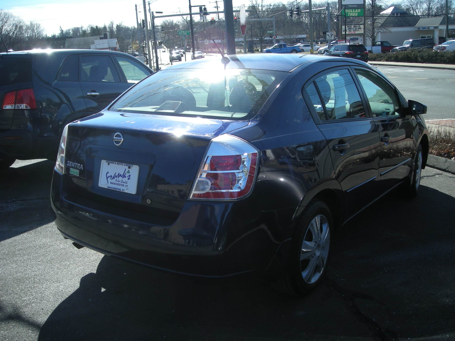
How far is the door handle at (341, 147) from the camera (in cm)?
297.0
